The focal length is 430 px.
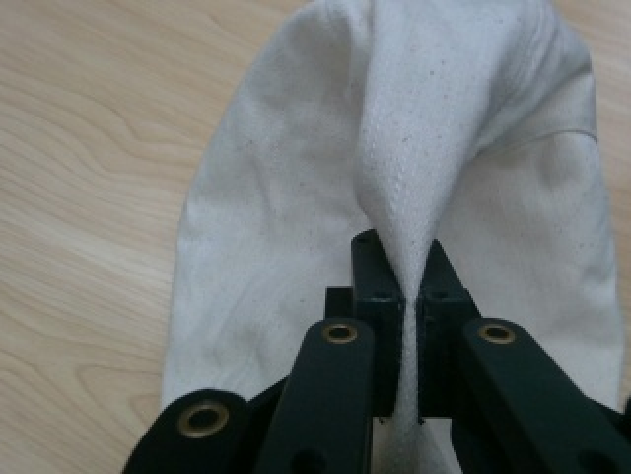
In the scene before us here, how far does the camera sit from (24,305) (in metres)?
0.210

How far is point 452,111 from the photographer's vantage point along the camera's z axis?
104 millimetres

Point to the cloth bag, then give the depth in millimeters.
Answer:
[411, 129], 101 millimeters

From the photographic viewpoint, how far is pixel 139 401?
19.1cm

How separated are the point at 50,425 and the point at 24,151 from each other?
5.85 inches

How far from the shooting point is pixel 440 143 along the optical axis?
0.099 m

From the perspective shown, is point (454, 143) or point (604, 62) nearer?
point (454, 143)

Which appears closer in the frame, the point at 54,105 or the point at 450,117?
the point at 450,117

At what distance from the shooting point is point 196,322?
0.638ft

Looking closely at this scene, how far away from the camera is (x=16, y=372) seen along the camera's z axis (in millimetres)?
197

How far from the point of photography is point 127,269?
21.8cm

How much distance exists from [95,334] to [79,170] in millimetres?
94

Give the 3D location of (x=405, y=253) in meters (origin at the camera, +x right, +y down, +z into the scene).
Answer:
(0.019, 0.004, 0.089)

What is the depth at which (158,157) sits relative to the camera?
0.813 ft

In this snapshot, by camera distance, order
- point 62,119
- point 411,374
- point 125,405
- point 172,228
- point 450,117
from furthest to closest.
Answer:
point 62,119 → point 172,228 → point 125,405 → point 450,117 → point 411,374

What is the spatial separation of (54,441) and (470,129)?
0.654 feet

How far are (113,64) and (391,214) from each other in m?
0.256

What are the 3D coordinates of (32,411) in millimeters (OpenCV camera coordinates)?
(-118, 73, 190)
